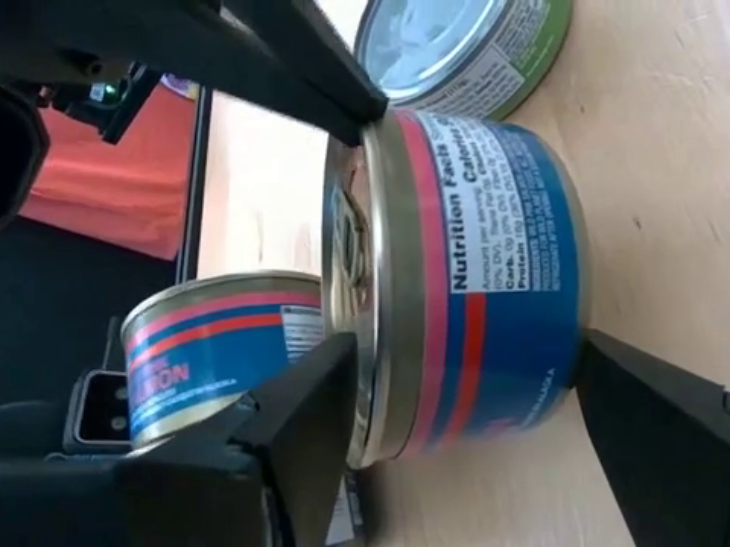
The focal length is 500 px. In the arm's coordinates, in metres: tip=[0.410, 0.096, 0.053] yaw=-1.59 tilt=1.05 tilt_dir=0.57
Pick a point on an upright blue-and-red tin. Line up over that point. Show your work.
Upright blue-and-red tin: pixel (473, 281)
Going straight down, the gripper lands at: (460, 360)
Error right in the image ≈ 0.018 m
Error up in the image ≈ 0.007 m
Image right, in the arm's axes = (cos(yaw), sin(yaw)) = (cos(-1.59), sin(-1.59)) = (-0.019, -1.000)
Image up, in the arm's axes = (-sin(yaw), cos(yaw)) = (1.000, -0.019)
Move = error right × image right + error up × image up = 0.018 × (-0.019, -1.000) + 0.007 × (1.000, -0.019) = (0.007, -0.018) m
Target = tip + move = (0.410, 0.096) + (0.007, -0.018) = (0.417, 0.078) m
Length of the move = √(0.007² + (-0.018)²) = 0.019 m
Lined up before moving (within 0.02 m)? 0.019 < 0.02, so yes
